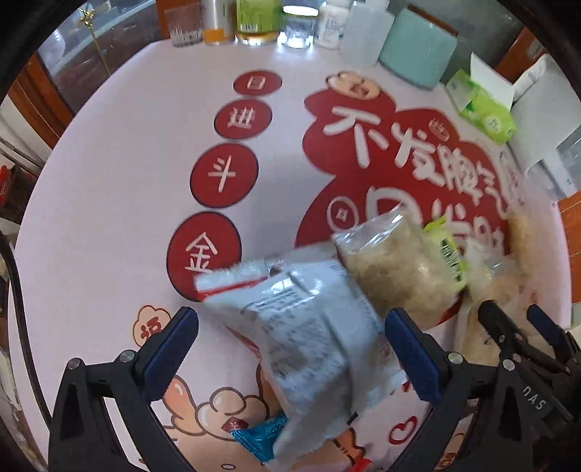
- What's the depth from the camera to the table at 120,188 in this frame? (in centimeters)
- It's about 15.3 centimeters away.
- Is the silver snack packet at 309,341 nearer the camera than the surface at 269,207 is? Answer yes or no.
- Yes
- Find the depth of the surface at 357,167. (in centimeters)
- Roughly 17.9 centimeters from the viewpoint.
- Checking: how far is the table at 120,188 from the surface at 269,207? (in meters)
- I get 0.138 meters.
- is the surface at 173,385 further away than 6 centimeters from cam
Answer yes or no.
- Yes
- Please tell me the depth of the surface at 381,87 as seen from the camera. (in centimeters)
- It's 22.8 centimeters away.
